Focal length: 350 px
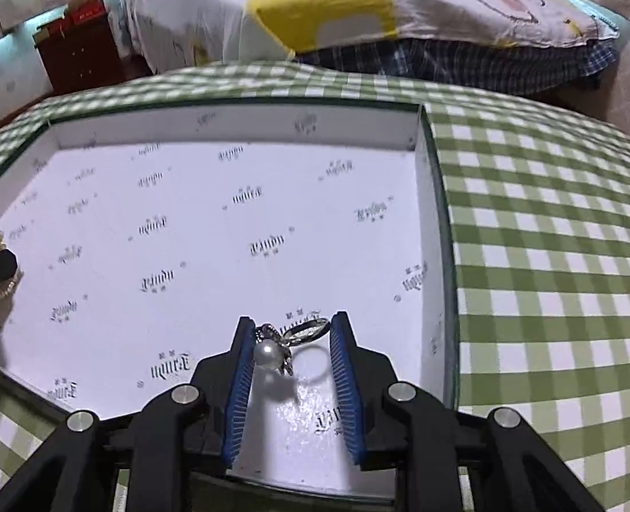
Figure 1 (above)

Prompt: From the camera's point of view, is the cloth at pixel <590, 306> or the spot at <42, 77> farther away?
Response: the spot at <42, 77>

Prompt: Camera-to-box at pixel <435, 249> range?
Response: approx. 0.146 metres

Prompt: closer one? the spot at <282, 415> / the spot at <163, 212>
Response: the spot at <282, 415>

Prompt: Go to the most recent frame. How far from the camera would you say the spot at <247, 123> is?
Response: approx. 0.227 metres

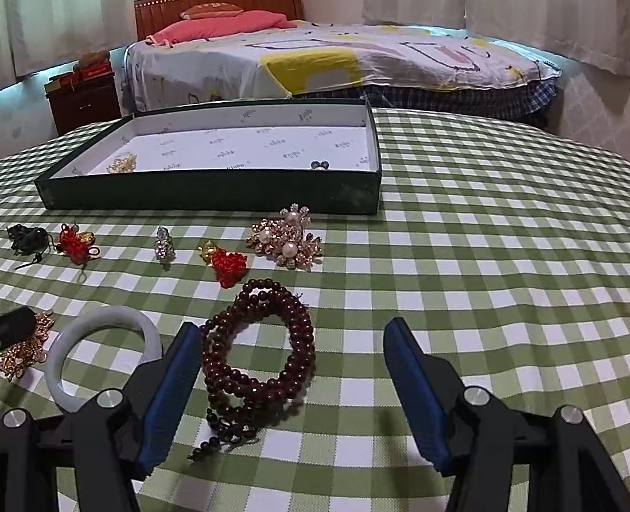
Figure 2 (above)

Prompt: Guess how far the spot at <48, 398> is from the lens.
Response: approx. 0.129 metres

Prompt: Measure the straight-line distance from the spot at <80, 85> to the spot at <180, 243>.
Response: approx. 2.112 metres

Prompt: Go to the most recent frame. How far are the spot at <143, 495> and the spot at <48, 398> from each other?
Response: approx. 0.077 metres

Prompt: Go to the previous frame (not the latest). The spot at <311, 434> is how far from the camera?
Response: approx. 0.117 metres

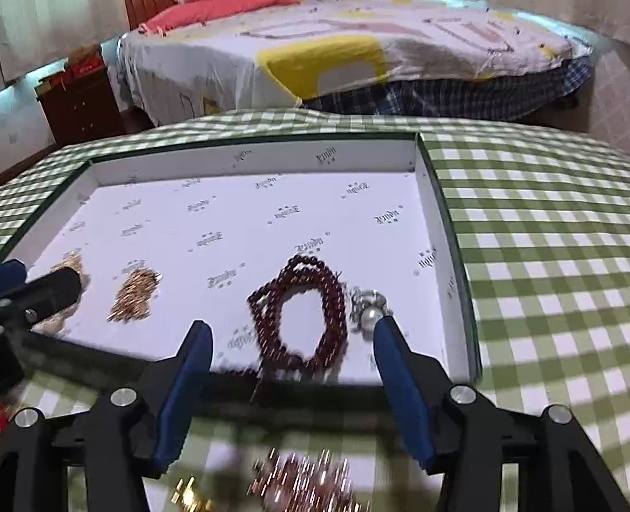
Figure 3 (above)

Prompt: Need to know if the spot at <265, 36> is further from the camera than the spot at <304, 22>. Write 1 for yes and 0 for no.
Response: 0

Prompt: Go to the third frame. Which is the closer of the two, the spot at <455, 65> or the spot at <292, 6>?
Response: the spot at <455, 65>

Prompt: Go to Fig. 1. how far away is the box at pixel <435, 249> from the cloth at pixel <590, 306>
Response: approx. 0.099 metres

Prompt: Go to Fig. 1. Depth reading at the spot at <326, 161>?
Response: approx. 0.217 metres

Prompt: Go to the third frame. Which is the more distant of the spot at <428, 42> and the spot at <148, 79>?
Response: the spot at <148, 79>

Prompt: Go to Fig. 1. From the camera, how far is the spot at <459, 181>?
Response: approx. 0.205 metres

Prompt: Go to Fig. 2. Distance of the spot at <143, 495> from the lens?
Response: approx. 0.101 metres

